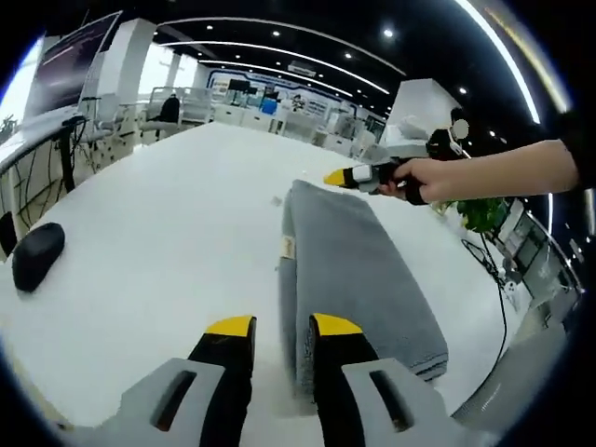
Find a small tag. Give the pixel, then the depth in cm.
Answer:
(289, 246), 24.5 cm

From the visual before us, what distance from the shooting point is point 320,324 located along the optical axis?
0.307 feet

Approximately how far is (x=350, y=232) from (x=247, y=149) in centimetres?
44.0

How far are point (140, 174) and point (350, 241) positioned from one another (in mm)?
388

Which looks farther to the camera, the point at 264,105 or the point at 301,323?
the point at 264,105

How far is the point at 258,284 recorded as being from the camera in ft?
0.604

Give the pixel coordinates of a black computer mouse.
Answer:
[37, 256]

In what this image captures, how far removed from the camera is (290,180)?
44.5 cm

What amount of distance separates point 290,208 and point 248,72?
21.182ft

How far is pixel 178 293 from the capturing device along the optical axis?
0.145 m

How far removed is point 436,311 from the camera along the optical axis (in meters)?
0.213

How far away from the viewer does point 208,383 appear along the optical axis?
0.047 m

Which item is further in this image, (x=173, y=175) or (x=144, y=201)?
(x=173, y=175)

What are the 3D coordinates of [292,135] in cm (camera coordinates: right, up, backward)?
(2.4, 127.7, -257.7)

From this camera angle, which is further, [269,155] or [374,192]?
[269,155]

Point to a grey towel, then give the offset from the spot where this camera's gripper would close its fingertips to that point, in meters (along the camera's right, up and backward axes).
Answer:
(358, 270), offset (0.088, -0.005, -0.109)

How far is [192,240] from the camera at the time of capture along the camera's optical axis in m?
0.202

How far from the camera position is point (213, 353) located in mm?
66

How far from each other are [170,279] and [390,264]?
0.282 m

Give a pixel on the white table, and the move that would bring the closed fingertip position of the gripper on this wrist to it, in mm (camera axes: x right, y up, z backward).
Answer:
(168, 214), offset (-158, 66, -97)

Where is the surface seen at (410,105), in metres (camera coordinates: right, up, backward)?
(2.319, 2.346, -2.783)
